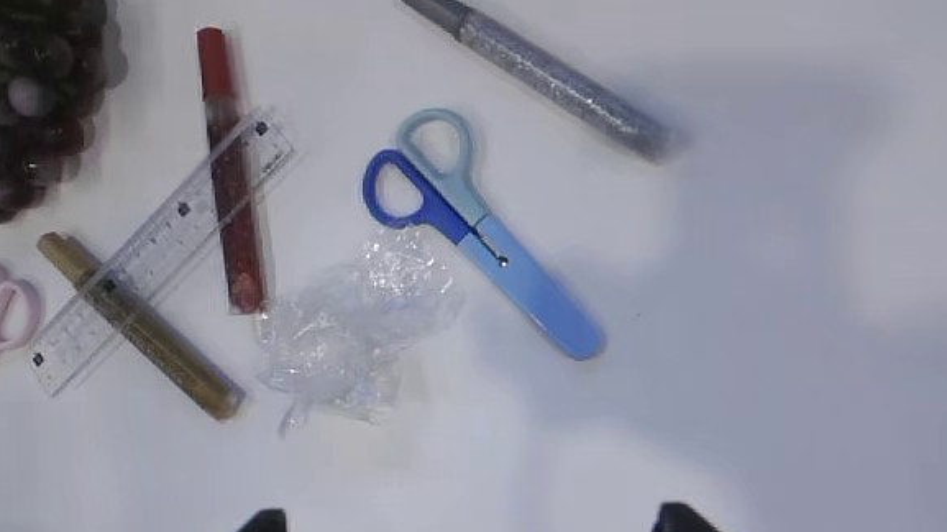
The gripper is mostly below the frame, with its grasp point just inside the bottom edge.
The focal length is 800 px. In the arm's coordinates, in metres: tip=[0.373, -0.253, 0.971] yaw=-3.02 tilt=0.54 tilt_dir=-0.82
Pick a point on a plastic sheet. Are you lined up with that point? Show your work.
Plastic sheet: at (347, 334)
Going straight down, the gripper lands at: (623, 428)
Offset right in the image ≈ -0.108 m
Offset up in the image ≈ 0.037 m
Image right, in the arm's axes = (cos(yaw), sin(yaw)) = (cos(-3.02), sin(-3.02)) = (-0.993, -0.121)
Image up, in the arm's axes = (-sin(yaw), cos(yaw)) = (0.121, -0.993)
Move = offset right × image right + offset up × image up = -0.108 × (-0.993, -0.121) + 0.037 × (0.121, -0.993) = (0.112, -0.024) m
New position = tip + move = (0.373, -0.253) + (0.112, -0.024) = (0.485, -0.277) m
Distance to move = √(0.112² + (-0.024)²) = 0.115 m
Lined up (within 0.02 m)? 0.115 ≥ 0.02, so no
